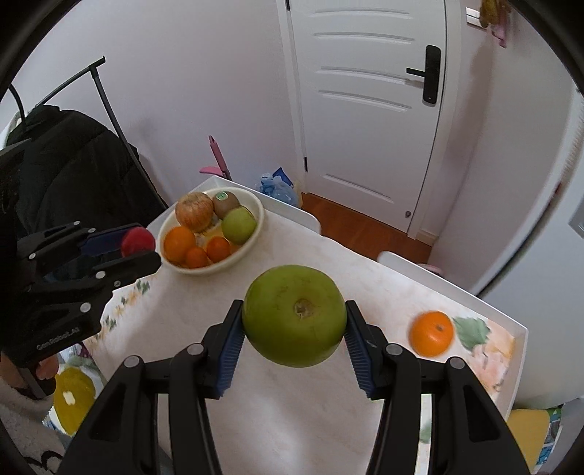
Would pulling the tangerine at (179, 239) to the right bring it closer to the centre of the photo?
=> yes
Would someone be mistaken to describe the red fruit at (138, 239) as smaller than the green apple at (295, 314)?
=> no
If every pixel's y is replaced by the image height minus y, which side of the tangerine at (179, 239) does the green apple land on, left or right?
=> right
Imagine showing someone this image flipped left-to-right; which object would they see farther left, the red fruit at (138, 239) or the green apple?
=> the green apple
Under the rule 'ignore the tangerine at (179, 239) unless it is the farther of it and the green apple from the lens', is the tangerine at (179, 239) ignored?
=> no
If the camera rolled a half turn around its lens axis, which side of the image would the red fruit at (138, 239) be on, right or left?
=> right
